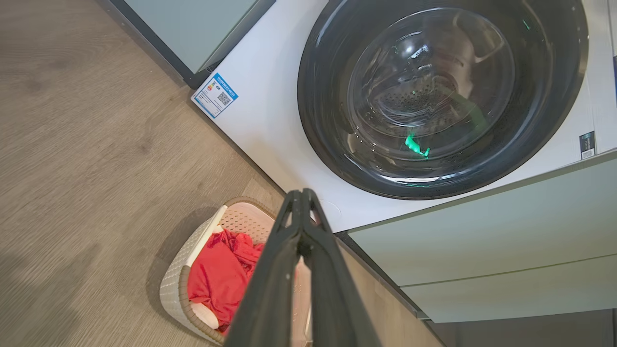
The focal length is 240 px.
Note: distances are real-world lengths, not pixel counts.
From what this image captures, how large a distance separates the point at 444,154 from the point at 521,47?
0.762 ft

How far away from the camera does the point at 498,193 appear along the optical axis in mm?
581

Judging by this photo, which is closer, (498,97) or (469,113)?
(498,97)

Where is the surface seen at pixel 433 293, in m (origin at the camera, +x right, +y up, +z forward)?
(0.542, -0.551, 1.001)

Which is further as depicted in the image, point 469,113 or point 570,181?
point 570,181

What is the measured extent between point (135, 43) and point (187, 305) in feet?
2.04

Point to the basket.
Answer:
(181, 277)

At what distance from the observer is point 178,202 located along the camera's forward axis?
505mm

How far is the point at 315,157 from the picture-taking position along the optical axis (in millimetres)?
615

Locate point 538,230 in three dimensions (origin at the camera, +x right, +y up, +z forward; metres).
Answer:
(0.646, -0.179, 0.633)

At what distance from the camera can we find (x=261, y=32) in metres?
0.45

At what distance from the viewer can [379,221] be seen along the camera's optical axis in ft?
2.39

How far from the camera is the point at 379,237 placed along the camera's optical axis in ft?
2.64

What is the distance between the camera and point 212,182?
588 mm

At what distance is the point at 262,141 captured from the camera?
0.63 metres

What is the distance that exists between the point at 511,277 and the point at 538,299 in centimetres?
21.9

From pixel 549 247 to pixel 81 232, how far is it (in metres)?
1.13

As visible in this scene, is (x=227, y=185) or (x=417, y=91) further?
(x=227, y=185)
